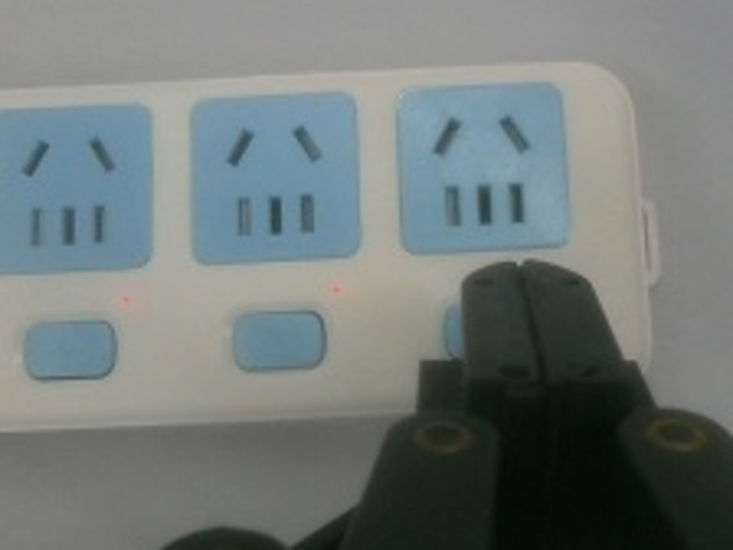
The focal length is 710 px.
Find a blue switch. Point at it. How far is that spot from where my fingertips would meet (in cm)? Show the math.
Where the fingertips would meet: pixel (512, 326), depth ≈ 11.2 cm
Blue switch: pixel (70, 345), depth ≈ 14.0 cm
Ahead = object depth - fingertip depth = 14.0 - 11.2 = 2.8 cm
Right of the fingertips ≈ -8.5 cm
Down from the fingertips ≈ 0.6 cm
Distance = √(ahead² + right² + down²) = √(2.8² + (-8.5)² + 0.6²) = 9.0 cm
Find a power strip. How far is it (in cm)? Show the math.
Location: (148, 253)
Opposite edges: (228, 79), (244, 419)
Size in the image = √((244 - 228)² + (419 - 79)²) = 340 px
Real size ≈ 6.9 cm
Distance = focal length × real size / size in the image = 710 × 6.9 / 340 = 14.4 cm
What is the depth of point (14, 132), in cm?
14.5
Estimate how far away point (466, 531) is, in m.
0.06
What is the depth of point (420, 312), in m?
0.14
